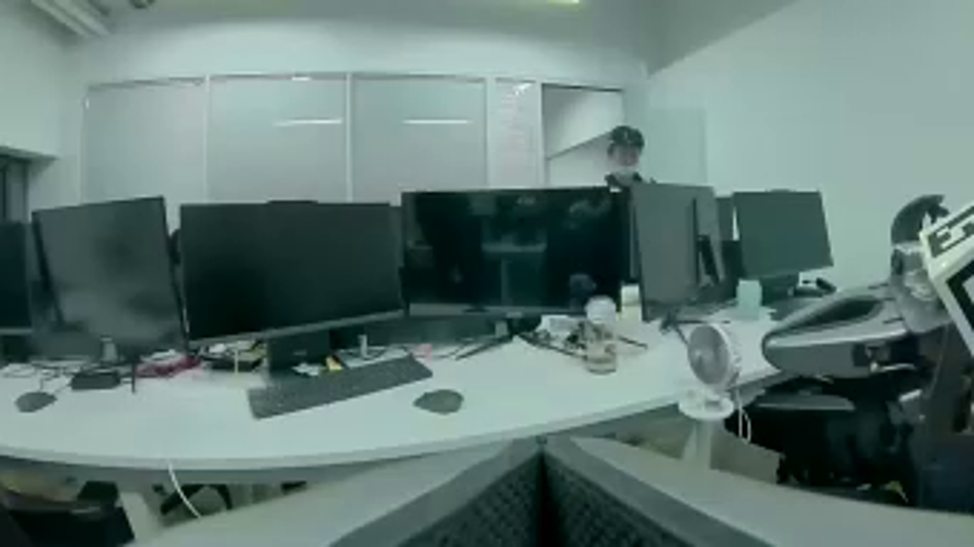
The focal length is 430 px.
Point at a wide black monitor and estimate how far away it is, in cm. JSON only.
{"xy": [505, 253], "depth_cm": 120.5}
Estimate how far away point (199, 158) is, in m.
2.929
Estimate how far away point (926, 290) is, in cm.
23.2
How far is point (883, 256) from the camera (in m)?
2.228
